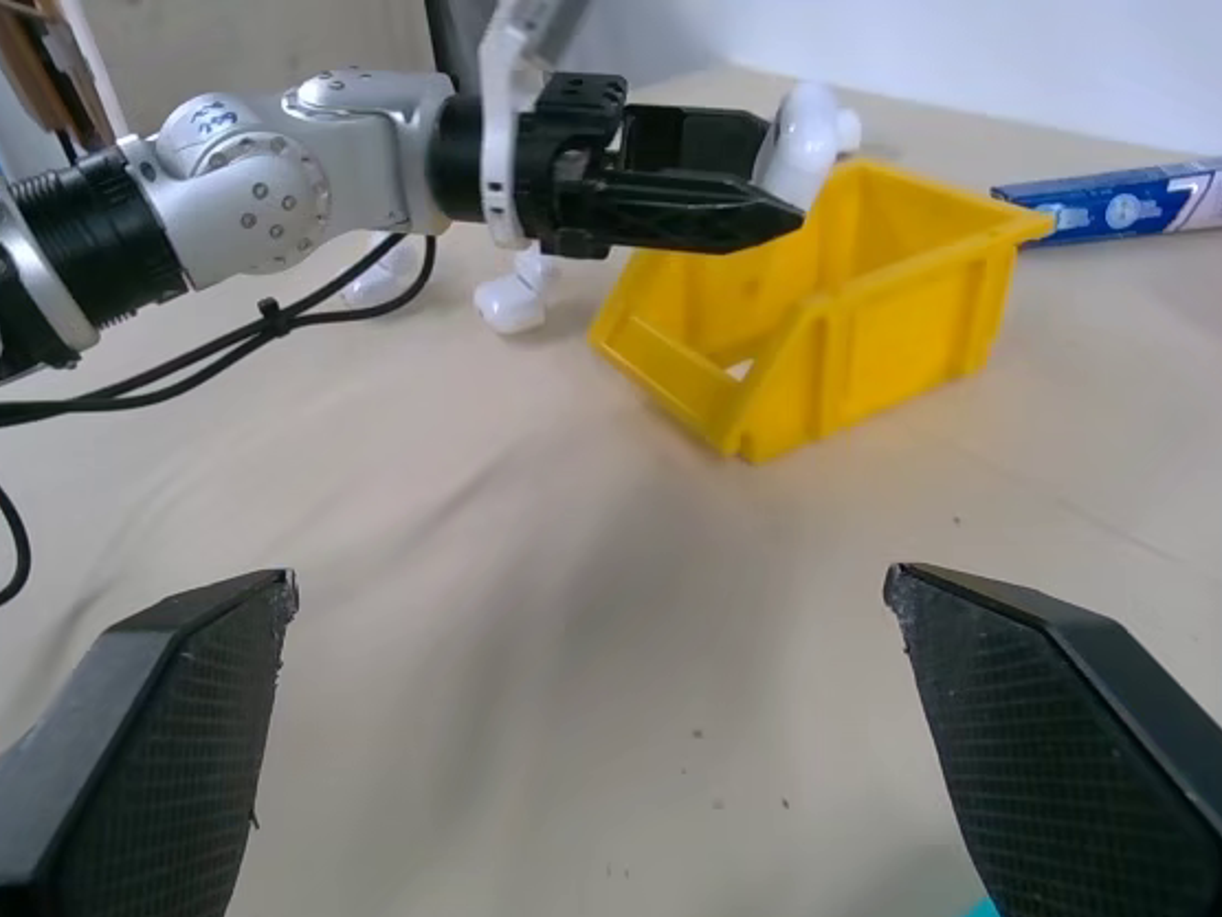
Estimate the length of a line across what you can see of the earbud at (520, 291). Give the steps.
Actual span ≈ 3.4 cm
Endpoints: (506, 275), (544, 318)
Apparent span = sqrt((544 - 506)^2 + (318 - 275)^2) = 57 px
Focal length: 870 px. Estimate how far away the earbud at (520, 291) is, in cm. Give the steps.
Depth = focal length * actual span / apparent span = 870 * 3.4 / 57 = 51.9 cm
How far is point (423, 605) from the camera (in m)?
0.35
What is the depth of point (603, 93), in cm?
30.6
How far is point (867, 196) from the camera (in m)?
0.47
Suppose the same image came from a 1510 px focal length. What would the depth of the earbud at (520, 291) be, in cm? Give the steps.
Depth = focal length * actual span / apparent span = 1510 * 3.4 / 57 = 90.1 cm
